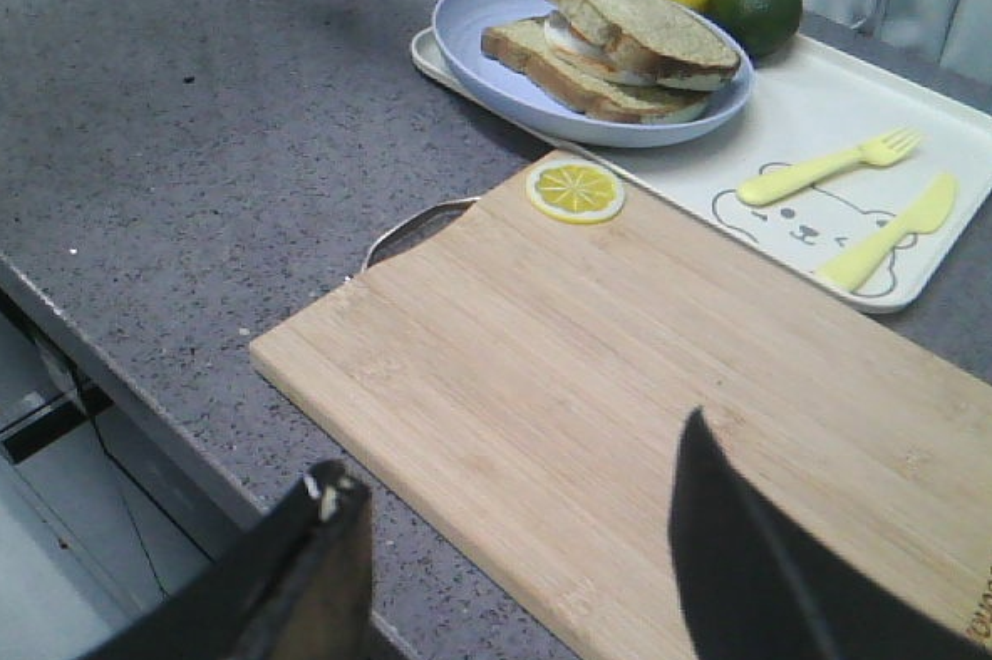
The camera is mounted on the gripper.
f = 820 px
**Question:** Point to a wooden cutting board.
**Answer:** column 639, row 411

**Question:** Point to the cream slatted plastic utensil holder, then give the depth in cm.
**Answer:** I don't see the cream slatted plastic utensil holder anywhere in the frame.

